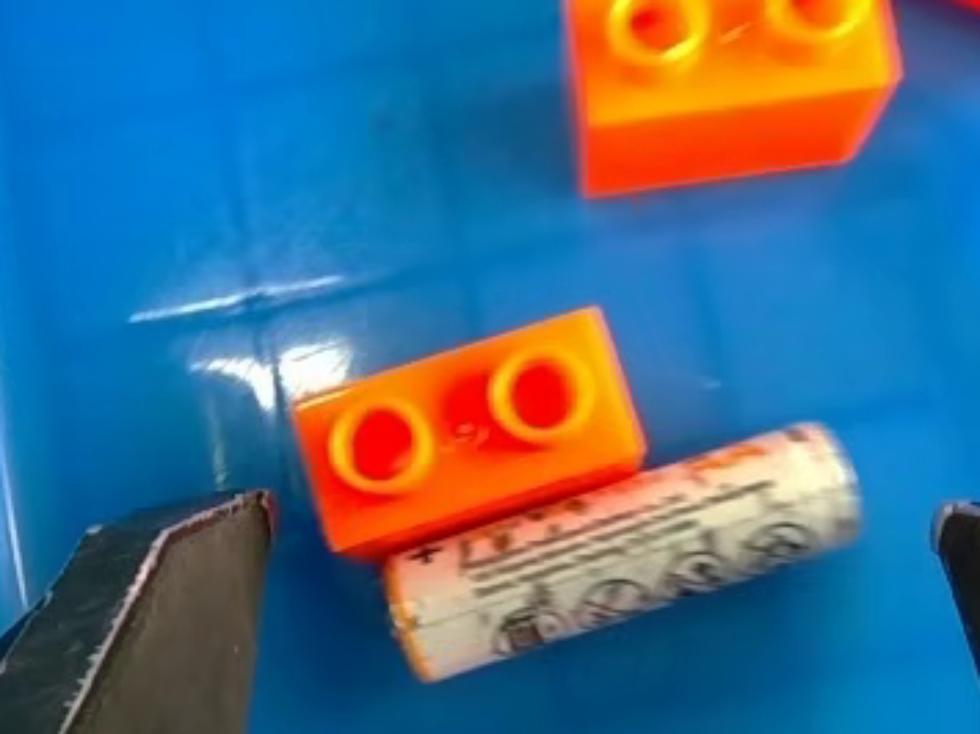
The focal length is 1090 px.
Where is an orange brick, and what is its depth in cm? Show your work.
Position in the image: (730, 67)
Endpoints: (576, 90), (896, 46)
Span in the image = √((896 - 576)² + (90 - 46)²) = 323 px
Physical span ≈ 3.4 cm
Depth = focal length × physical span / span in the image = 1090 × 3.4 / 323 = 11.5 cm
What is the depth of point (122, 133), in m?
0.135
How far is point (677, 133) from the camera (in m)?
0.120
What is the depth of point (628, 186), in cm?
13.2
